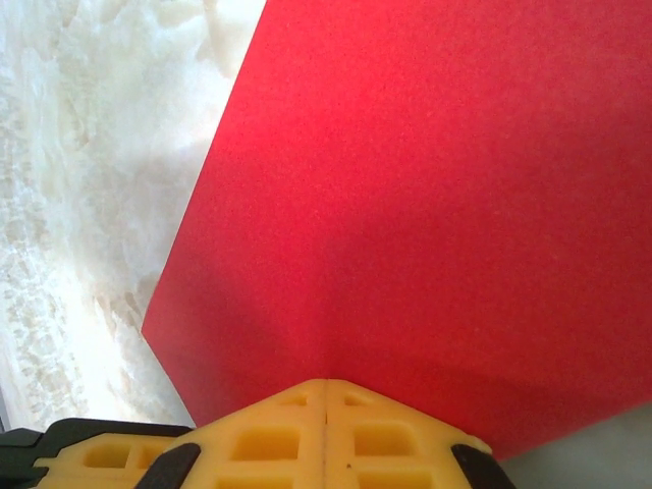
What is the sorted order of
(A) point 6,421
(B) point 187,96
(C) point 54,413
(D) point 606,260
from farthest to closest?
(A) point 6,421 → (C) point 54,413 → (B) point 187,96 → (D) point 606,260

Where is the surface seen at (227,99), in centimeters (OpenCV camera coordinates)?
(-2.4, -3.7, 9.8)

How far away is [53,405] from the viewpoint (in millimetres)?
308

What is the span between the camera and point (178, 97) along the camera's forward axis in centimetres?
11.2

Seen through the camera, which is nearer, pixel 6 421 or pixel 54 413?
pixel 54 413

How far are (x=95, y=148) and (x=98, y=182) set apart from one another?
1.4 cm

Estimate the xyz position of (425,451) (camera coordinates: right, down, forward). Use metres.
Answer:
(0.015, 0.032, 0.062)

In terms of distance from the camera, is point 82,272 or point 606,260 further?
point 82,272

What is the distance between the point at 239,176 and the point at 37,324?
0.280m

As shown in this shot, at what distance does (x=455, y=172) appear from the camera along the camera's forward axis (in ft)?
0.207

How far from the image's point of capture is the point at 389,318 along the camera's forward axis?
0.076 meters

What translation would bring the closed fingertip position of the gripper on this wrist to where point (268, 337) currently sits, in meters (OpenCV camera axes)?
(-0.016, -0.012, 0.010)

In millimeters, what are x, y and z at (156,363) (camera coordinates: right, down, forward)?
(-68, 46, 159)

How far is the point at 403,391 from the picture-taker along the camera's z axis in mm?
77

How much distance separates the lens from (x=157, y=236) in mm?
137

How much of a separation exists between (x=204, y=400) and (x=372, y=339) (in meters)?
0.081

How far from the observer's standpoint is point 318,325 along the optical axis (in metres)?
0.090

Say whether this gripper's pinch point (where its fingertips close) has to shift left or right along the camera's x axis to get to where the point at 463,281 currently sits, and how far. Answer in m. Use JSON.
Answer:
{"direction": "right", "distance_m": 0.022}

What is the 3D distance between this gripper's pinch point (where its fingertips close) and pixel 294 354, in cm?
1.3

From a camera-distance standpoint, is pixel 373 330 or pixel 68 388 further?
pixel 68 388

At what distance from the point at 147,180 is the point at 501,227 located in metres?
0.115

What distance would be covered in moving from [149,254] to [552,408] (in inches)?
5.15

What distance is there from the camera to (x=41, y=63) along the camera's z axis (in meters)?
0.179

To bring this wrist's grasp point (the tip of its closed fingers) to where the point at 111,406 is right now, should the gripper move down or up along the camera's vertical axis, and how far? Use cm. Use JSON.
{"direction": "down", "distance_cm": 4.9}

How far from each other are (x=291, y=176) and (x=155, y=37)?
0.067 m

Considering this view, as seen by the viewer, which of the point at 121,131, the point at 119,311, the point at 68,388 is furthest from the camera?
the point at 68,388

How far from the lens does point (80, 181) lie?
17.5 centimetres
